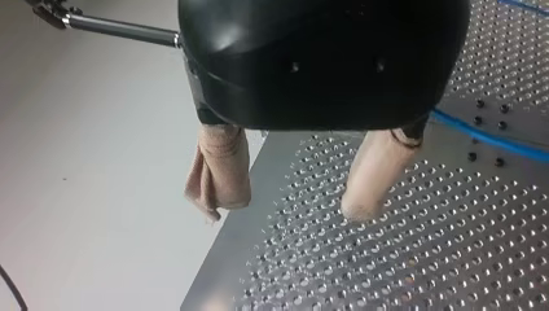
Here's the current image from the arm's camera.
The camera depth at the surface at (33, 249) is 1.25 meters.
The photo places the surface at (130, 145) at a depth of 1.46 meters.
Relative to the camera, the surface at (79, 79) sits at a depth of 1.72 meters.
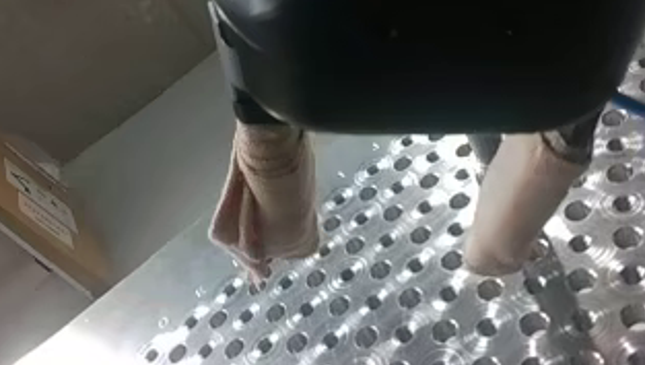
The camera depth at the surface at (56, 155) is 2.28 meters.
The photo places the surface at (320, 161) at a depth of 0.30 meters.
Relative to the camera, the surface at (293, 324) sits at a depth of 0.23 meters.
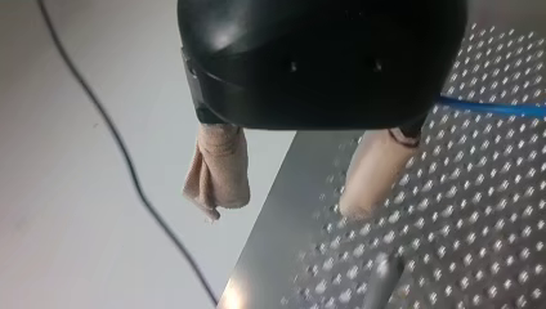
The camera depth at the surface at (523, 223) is 0.32 meters.
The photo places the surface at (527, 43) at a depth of 0.43 meters.
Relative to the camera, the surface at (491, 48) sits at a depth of 0.44 meters.
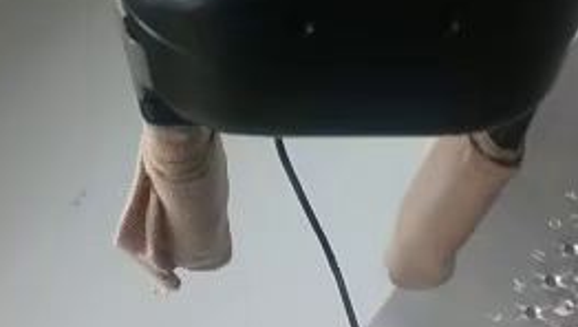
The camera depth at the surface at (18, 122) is 1.55 meters.
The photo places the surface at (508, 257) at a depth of 0.34 meters.
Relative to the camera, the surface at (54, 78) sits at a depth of 1.61 meters.
